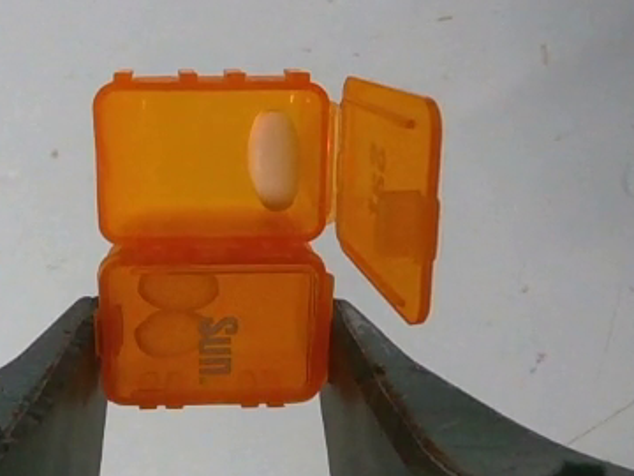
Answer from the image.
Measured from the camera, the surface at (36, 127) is 27.2 cm away.
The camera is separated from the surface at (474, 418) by 9.0 cm.
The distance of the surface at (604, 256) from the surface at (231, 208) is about 19.7 cm.
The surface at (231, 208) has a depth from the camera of 12.5 cm.
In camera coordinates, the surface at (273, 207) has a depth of 12.5 cm.
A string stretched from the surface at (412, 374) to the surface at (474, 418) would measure 1.6 cm.
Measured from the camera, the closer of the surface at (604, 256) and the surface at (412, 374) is the surface at (412, 374).
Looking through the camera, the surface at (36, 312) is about 27.2 cm away.
